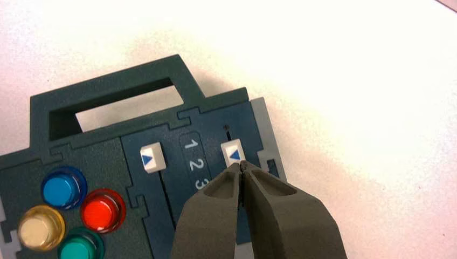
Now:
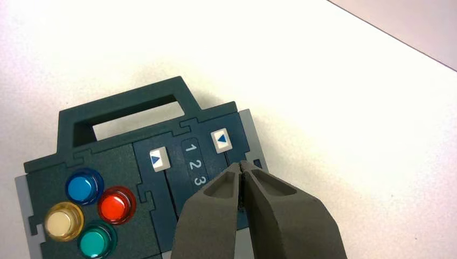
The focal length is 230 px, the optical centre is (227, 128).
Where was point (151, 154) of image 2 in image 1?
[142, 152]
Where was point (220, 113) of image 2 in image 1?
[227, 102]
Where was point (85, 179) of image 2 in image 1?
[65, 180]
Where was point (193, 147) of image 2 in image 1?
[194, 143]
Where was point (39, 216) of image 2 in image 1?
[12, 221]
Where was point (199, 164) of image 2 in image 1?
[201, 164]
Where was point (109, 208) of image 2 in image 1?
[94, 214]
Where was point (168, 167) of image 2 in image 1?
[163, 167]
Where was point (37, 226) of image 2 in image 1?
[12, 232]
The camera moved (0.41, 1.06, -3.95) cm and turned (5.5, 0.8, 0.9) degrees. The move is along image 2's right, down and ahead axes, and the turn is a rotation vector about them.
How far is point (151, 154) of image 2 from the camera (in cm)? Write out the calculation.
Match in image 1: (142, 152)
Lens distortion: small
Corrected for the turn = (142, 152) rotated by (-5.5, -0.8, -0.9) degrees = (138, 176)
Shift in y = 176 - 154 = 22 px
Pixels from centre = 176 - 128 = 48 px
Depth = (focal length * move down - pixels from centre * move ahead) / shift = (230 * 1.06 - 48 * (-3.95)) / 22 = (243.8 - (-189.6)) / 22 = 433.4 / 22 = 19.7 cm
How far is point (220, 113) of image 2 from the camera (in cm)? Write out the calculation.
Match in image 1: (227, 102)
Lens distortion: small
Corrected for the turn = (227, 102) rotated by (-5.5, -0.8, -0.9) degrees = (224, 124)
Shift in y = 124 - 113 = 11 px
Pixels from centre = 124 - 128 = -4 px
Depth = (focal length * move down - pixels from centre * move ahead) / shift = (230 * 1.06 - (-4) * (-3.95)) / 11 = (243.8 - 15.8) / 11 = 228 / 11 = 20.7 cm
